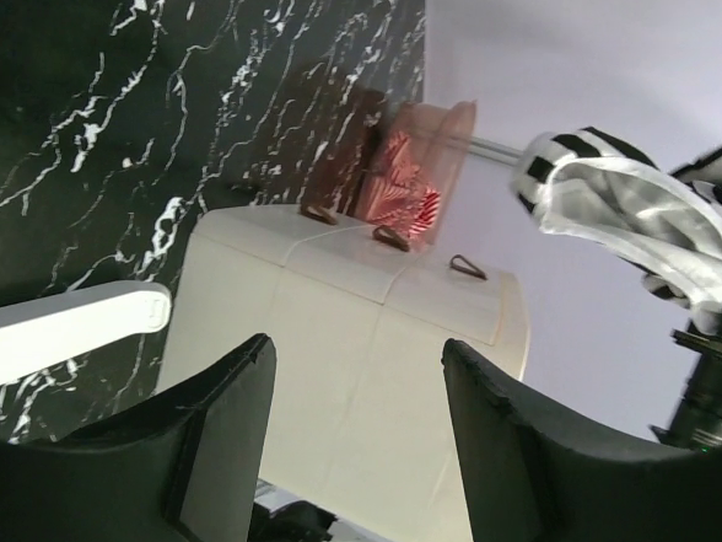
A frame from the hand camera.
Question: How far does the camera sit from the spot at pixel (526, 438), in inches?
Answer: The depth is 2.9 inches.

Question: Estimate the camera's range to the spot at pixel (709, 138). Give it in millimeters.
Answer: Somewhere near 761 millimeters.

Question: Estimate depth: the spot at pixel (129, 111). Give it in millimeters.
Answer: I'd estimate 261 millimeters.

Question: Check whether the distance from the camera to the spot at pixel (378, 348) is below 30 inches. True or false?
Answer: true

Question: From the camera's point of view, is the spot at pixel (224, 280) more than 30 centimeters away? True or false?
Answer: true

